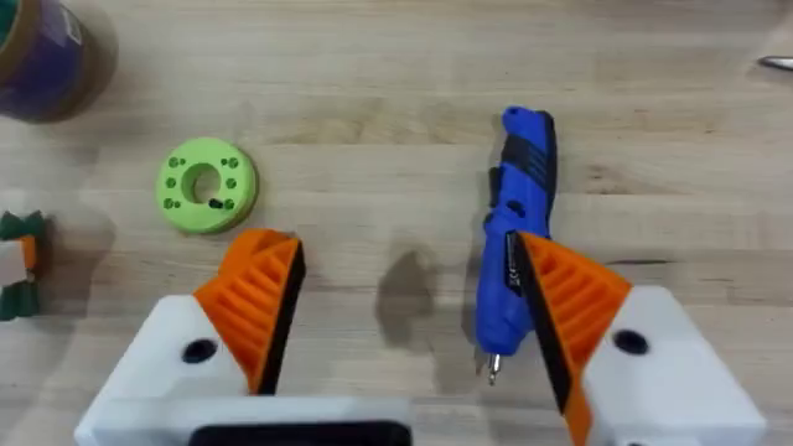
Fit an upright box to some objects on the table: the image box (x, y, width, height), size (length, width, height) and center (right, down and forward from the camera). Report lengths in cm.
- blue screwdriver: [476, 107, 82, 278]; [21.7, 5.1, 4.6]; [9.5, 1.4, 37.3] cm
- green plastic ring: [156, 138, 102, 95]; [8.9, 8.6, 2.2]; [-17.1, -3.3, 41.9] cm

